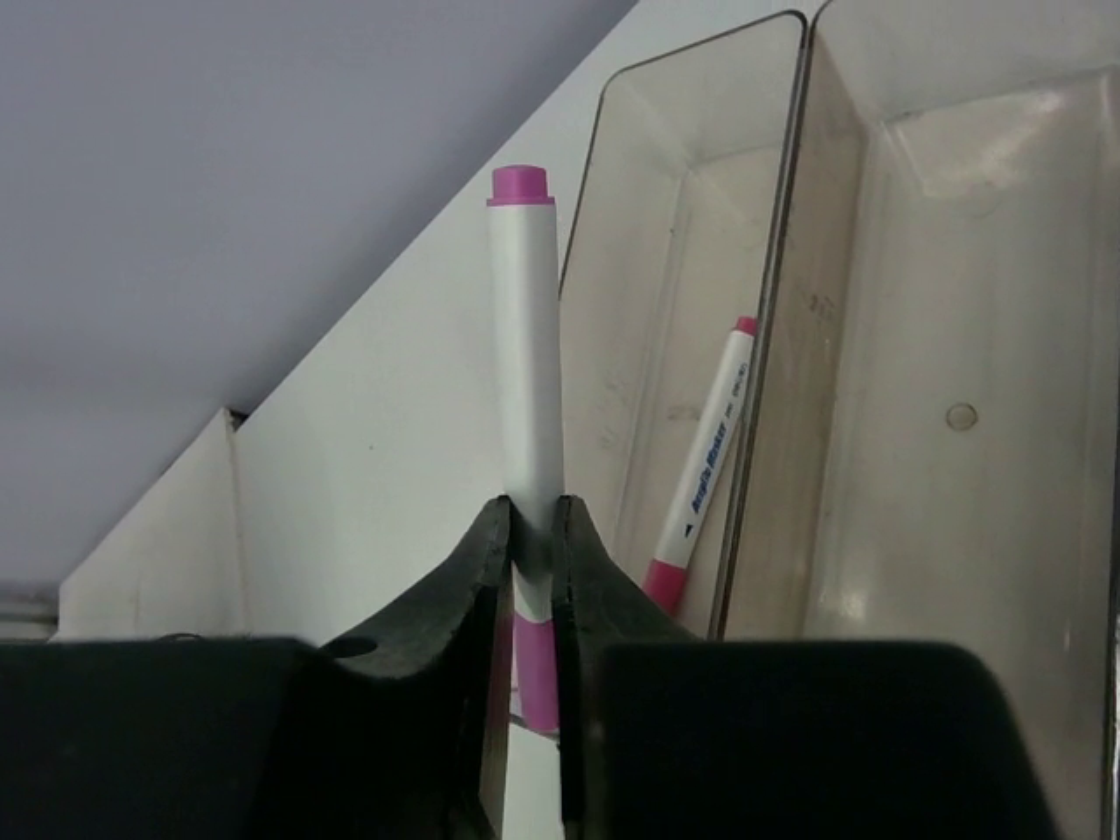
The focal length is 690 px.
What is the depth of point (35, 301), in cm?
40.5
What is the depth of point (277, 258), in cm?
43.5
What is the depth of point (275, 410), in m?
0.465
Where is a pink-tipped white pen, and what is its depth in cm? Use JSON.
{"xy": [522, 209], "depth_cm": 12.1}
